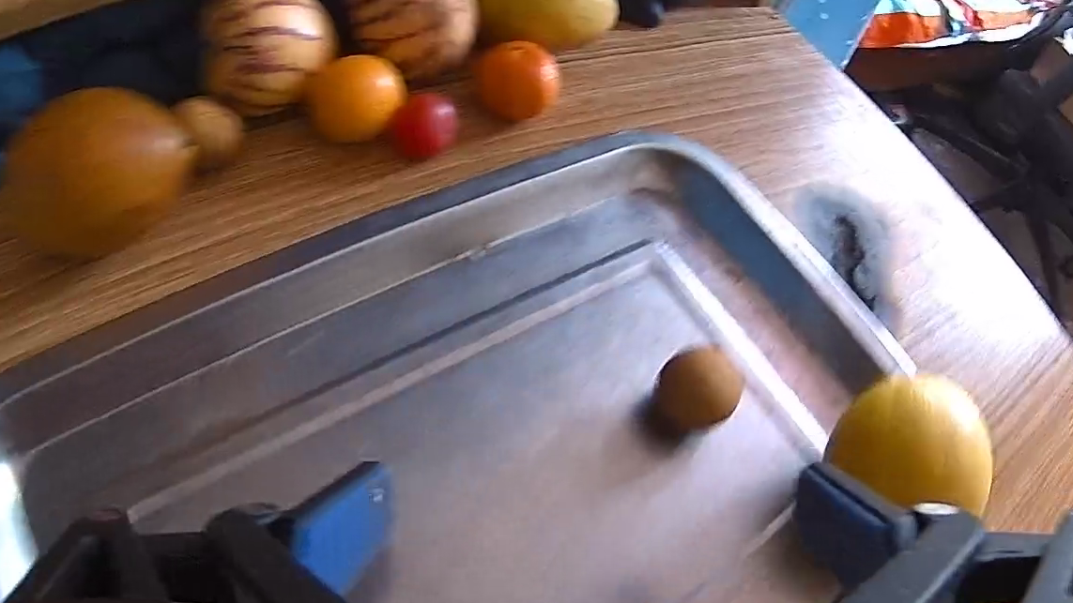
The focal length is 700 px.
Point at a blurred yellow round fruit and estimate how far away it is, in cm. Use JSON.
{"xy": [912, 445], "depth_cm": 18.5}
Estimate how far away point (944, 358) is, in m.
0.273
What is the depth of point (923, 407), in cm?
19.1
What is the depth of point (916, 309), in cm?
28.5
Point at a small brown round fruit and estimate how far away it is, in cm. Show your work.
Location: (697, 389)
Edge pixels: (659, 418), (734, 363)
Apparent size = sqrt((734 - 659)^2 + (418 - 363)^2) = 93 px
Actual size: about 2.9 cm
Depth = focal length * actual size / apparent size = 700 * 2.9 / 93 = 21.8 cm
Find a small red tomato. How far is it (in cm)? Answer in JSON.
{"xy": [424, 126], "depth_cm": 24.7}
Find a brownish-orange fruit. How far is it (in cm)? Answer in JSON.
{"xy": [91, 169], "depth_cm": 16.9}
